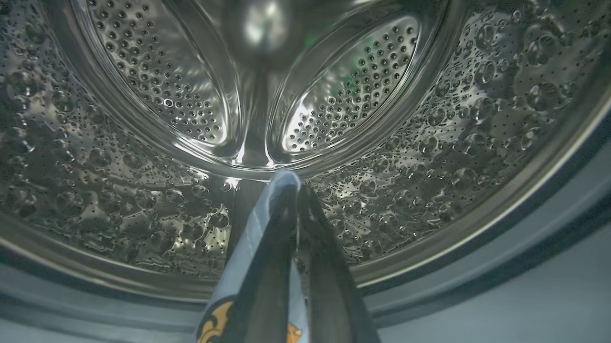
Is pixel (142, 277) further away from the camera than pixel (88, 283)? Answer yes or no.
yes
is pixel (142, 292) closer than 10 centimeters to the camera
Answer yes or no.
no
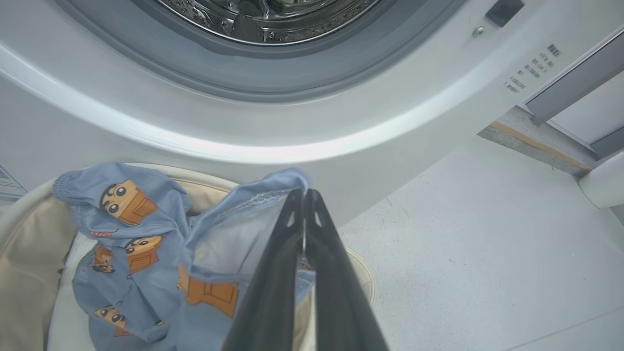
Is pixel (124, 129) further away from the camera than pixel (367, 179)? Answer yes or no.
no
is pixel (84, 328) closer than 16 centimeters to the camera
Answer yes or no.
no
